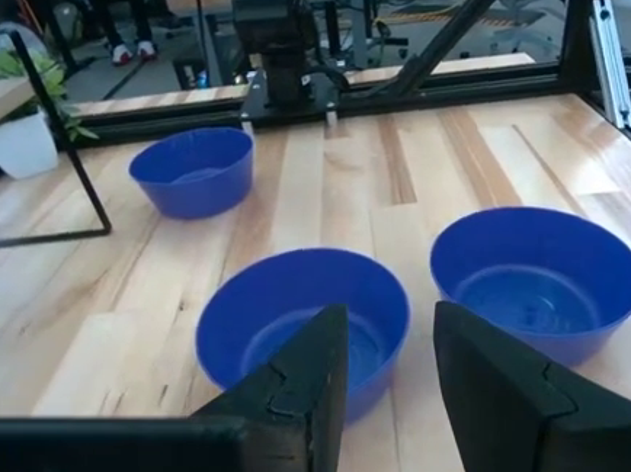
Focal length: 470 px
The top bowl at 208,188 is to the right of the end effector, true? Format: JSON
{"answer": false}
